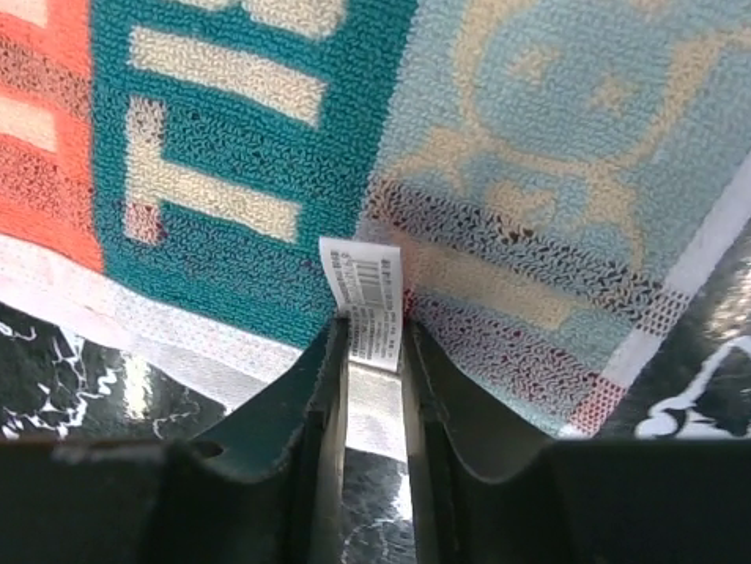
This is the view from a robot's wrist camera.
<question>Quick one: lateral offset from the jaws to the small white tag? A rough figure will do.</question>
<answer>2 mm to the left</answer>
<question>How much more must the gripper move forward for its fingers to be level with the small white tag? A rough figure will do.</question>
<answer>7 mm</answer>
